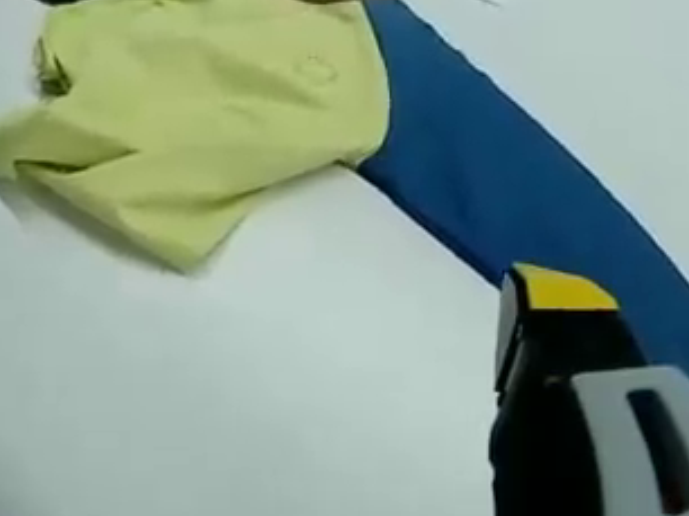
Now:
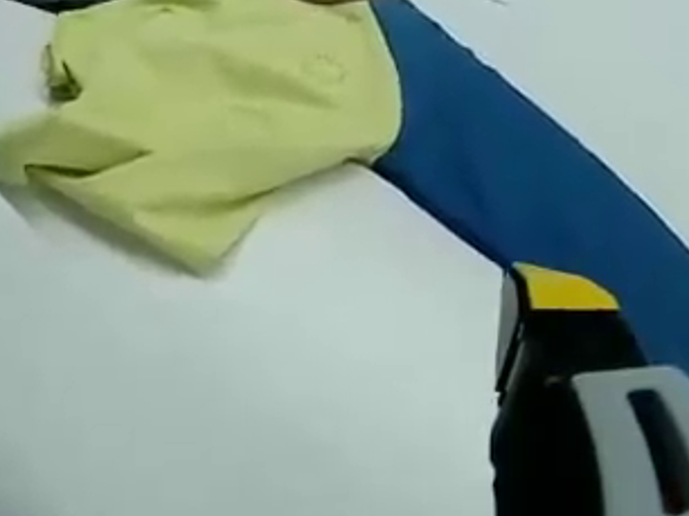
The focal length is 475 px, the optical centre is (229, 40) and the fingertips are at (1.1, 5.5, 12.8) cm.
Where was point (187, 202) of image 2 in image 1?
[176, 200]
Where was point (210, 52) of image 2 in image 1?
[202, 49]
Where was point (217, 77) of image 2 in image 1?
[208, 75]
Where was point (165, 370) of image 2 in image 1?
[148, 368]
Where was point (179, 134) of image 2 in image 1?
[168, 131]
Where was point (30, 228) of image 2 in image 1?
[19, 223]
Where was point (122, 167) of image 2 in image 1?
[109, 165]
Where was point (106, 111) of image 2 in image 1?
[97, 107]
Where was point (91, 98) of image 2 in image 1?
[81, 93]
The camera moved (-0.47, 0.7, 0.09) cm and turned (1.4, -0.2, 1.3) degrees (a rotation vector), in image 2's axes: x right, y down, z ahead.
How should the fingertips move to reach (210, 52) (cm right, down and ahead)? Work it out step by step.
Same point in image 1: (202, 49)
Lens distortion: small
With the camera's turn undone = (202, 49) rotated by (-1.4, 0.2, -1.3) degrees = (204, 61)
Parallax in y = 61 − 52 = 9 px, too small to triangulate
Depth by eye ≈ 37.1 cm
Right of the camera = (x − centre x) × depth / focal length = (210 − 229) × 37.1 / 475 = -1.5 cm
Down from the camera = (y − centre y) × depth / focal length = (52 − 40) × 37.1 / 475 = 0.9 cm
Offset = (right, down, depth) − fingertips = (-1.5, 0.9, 37.1) − (1.1, 5.5, 12.8) = (-2.6, -4.6, 24.3) cm
If I closed now, would that point be between the fingertips? no
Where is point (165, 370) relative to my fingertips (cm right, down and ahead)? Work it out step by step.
Same point in image 1: (148, 368)
Lens distortion: too large to triangulate
Depth by eye ≈ 18.1 cm
Right of the camera ≈ -3.0 cm
Down from the camera ≈ 15.4 cm
Offset = (right, down, depth) − fingertips = (-3.0, 15.4, 18.1) − (1.1, 5.5, 12.8) = (-4.1, 9.9, 5.3) cm
If I closed now, would that point be between the fingertips? no
